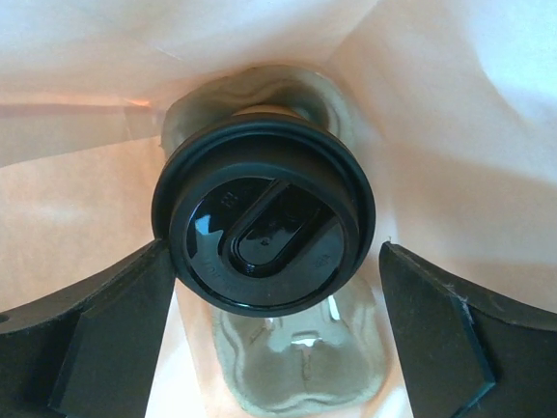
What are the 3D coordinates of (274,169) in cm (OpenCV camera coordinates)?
(-0.1, -1.3, 12.7)

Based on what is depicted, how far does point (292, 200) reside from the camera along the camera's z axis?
0.14m

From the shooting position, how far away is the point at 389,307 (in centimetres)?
13.8

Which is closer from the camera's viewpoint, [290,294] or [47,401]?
[47,401]

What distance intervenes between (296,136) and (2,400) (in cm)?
10.8

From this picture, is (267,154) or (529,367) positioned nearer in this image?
(529,367)

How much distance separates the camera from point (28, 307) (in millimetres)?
86

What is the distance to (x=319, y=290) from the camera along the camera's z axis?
15.0cm

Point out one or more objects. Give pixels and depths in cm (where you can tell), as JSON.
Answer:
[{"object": "cardboard tray", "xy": [295, 376]}, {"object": "coffee", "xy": [264, 224], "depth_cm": 14.1}]

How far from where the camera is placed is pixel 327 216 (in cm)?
13.7

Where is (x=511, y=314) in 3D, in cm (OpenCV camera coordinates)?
(4.8, 2.2, 7.7)

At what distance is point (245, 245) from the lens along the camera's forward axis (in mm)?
144

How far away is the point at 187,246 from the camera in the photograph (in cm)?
14.0

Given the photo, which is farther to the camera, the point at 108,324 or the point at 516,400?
the point at 108,324

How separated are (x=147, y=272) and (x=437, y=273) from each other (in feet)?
0.29

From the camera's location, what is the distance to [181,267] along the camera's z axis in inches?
5.62

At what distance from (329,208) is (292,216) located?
14 mm

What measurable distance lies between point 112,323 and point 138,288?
17 millimetres
